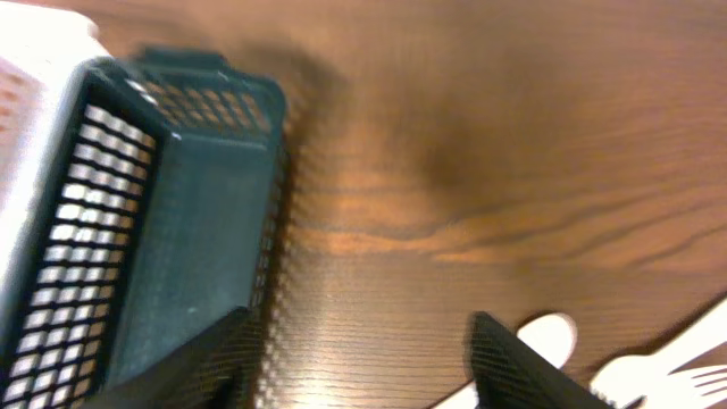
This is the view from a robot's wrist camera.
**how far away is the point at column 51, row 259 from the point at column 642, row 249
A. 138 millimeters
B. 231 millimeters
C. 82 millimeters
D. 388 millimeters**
D

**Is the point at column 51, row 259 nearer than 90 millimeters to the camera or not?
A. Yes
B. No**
B

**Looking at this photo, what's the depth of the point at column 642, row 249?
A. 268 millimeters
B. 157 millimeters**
A

